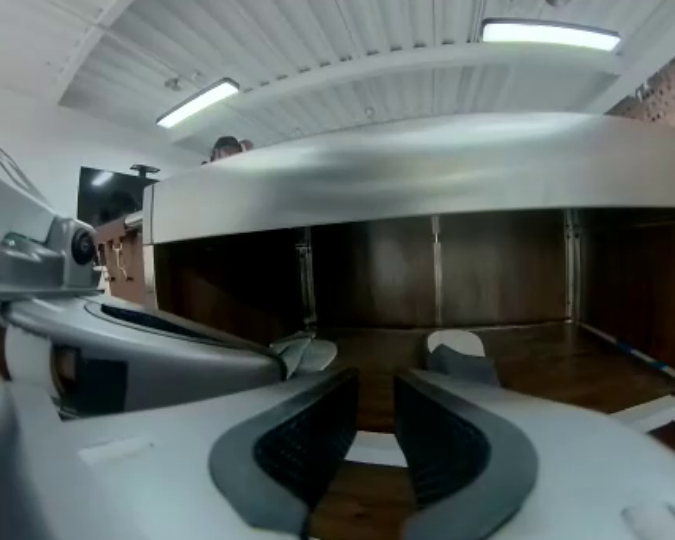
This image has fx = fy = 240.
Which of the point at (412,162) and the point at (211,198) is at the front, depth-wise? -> point at (412,162)
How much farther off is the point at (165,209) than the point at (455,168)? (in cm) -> 10
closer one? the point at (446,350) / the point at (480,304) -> point at (446,350)
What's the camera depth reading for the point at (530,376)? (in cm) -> 28
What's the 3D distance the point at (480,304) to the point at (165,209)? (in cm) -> 64
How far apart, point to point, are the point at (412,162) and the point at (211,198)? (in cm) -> 19
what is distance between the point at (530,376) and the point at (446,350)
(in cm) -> 15
